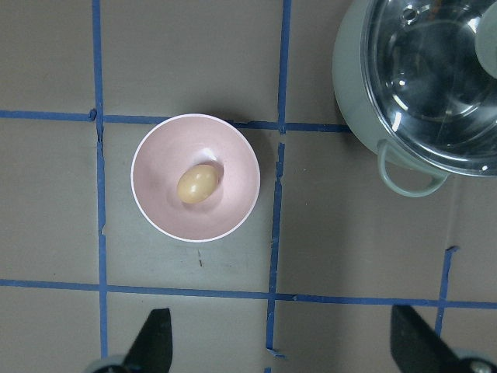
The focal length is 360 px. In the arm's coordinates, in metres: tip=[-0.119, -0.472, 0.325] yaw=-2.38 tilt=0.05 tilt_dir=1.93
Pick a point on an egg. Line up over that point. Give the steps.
Egg: at (197, 183)
Where the gripper would land: (264, 192)
Gap right in the image ~ -0.085 m
Gap up in the image ~ 0.019 m
Image right, in the arm's axes = (cos(yaw), sin(yaw)) = (cos(-2.38), sin(-2.38)) = (-0.724, -0.690)
Image up, in the arm's axes = (-sin(yaw), cos(yaw)) = (0.690, -0.724)
Move = gap right * image right + gap up * image up = -0.085 * (-0.724, -0.690) + 0.019 * (0.690, -0.724) = (0.075, 0.045) m
Target = tip + move = (-0.119, -0.472) + (0.075, 0.045) = (-0.044, -0.427) m
Length of the move = sqrt(0.075**2 + 0.045**2) = 0.087 m
Lined up to begin with (within 0.02 m)? 0.087 >= 0.02, so no
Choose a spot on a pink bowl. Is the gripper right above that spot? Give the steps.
Pink bowl: at (185, 141)
Where the gripper would land: (264, 192)
Gap right in the image ~ -0.104 m
Gap up in the image ~ 0.070 m
Image right, in the arm's axes = (cos(yaw), sin(yaw)) = (cos(-2.38), sin(-2.38)) = (-0.724, -0.690)
Image up, in the arm's axes = (-sin(yaw), cos(yaw)) = (0.690, -0.724)
Move = gap right * image right + gap up * image up = -0.104 * (-0.724, -0.690) + 0.070 * (0.690, -0.724) = (0.124, 0.021) m
Target = tip + move = (-0.119, -0.472) + (0.124, 0.021) = (0.005, -0.451) m
Length of the move = sqrt(0.124**2 + 0.021**2) = 0.126 m
Lined up (within 0.02 m)? 0.126 >= 0.02, so no
